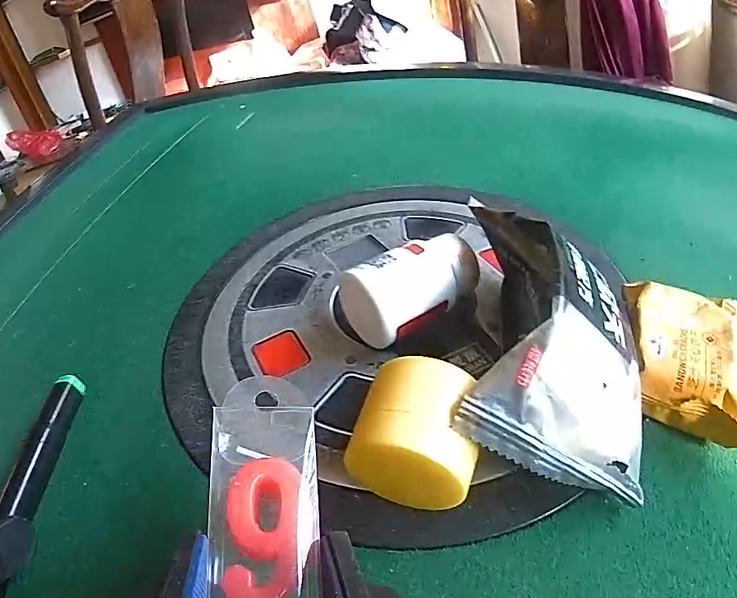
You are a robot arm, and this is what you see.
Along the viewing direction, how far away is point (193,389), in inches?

Roughly 8.2 in.

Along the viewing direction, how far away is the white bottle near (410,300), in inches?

Roughly 7.8 in.

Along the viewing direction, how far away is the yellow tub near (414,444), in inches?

Roughly 5.3 in.

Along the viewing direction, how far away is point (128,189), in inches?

Roughly 16.0 in.

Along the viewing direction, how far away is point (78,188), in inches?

Roughly 17.6 in.

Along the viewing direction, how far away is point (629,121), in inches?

Roughly 16.2 in.

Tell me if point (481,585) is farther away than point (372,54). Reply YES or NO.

NO.

